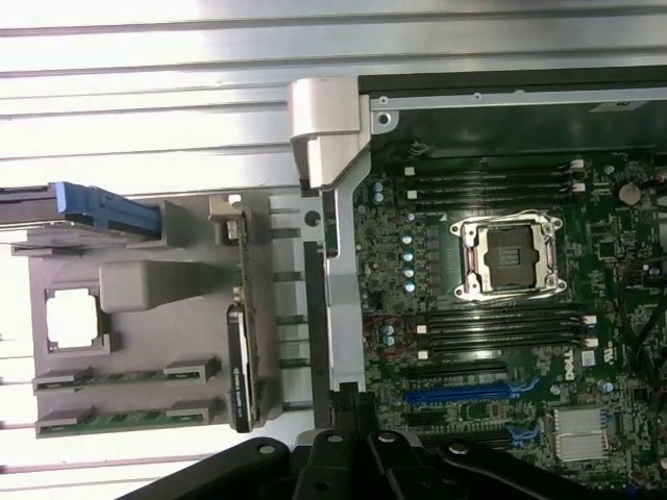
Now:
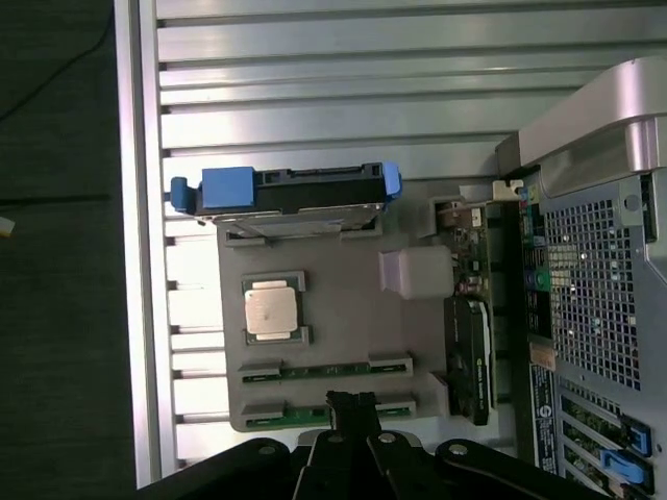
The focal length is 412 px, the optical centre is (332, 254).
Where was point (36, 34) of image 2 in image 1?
out of view
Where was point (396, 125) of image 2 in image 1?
[208, 136]
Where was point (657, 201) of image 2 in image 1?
[338, 217]
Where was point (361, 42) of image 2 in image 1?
[175, 55]
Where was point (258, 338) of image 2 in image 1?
[60, 345]
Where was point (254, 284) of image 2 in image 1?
[56, 293]
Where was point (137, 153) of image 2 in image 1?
out of view
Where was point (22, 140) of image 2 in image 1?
out of view
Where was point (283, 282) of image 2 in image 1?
[85, 291]
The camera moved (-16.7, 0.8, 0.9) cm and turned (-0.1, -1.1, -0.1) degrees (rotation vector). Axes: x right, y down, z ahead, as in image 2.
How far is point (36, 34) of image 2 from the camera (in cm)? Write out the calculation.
In image 1: out of view, so can't triangulate
Depth by eye ≈ 125.7 cm
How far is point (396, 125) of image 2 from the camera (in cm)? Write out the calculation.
In image 1: (208, 136)
Lens distortion: small
Without the rotation = (208, 136) rotated by (0.1, 1.1, 0.1) degrees = (217, 136)
Parallax in x = 217 - 396 = -179 px
Pixels from centre = 217 - 332 = -115 px
Depth = (focal length * move right - pixels from centre * move ahead) / parallax = (412 * (-16.7) - (-115) * 0.9) / (-179) = (-6880.4 - (-103.5)) / (-179) = -6776.9 / (-179) = 37.9 cm
